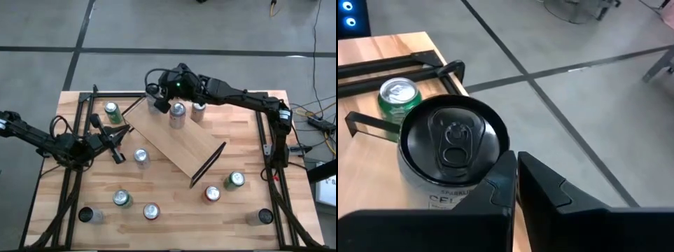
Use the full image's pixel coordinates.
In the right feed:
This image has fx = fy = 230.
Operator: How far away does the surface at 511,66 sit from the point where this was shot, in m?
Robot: Around 2.040m.
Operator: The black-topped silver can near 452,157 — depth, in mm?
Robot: I'd estimate 111mm.
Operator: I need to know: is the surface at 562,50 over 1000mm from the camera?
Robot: Yes.
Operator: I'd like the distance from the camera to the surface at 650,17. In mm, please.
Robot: The surface at 650,17 sits about 3810mm away.
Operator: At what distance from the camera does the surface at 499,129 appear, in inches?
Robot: Maybe 5.1in.
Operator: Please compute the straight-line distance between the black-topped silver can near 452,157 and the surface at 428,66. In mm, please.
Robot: approx 483mm
